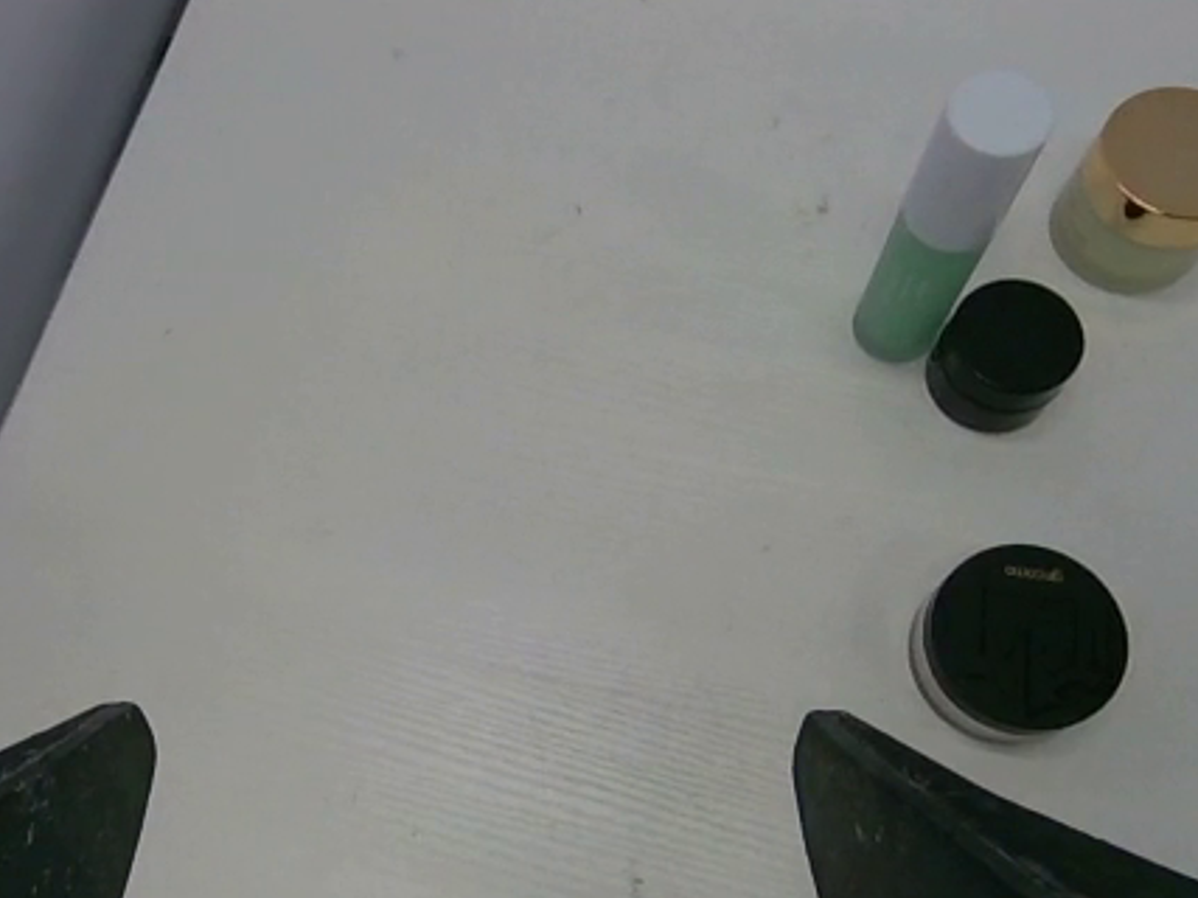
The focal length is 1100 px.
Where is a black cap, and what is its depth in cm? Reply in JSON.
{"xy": [1008, 349], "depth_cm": 36.8}
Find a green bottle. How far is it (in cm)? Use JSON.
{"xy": [994, 124], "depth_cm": 29.6}
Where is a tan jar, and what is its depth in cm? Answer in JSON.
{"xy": [1176, 164], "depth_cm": 36.8}
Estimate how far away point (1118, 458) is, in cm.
38.6
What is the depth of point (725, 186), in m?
0.429
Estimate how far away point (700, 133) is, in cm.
43.7
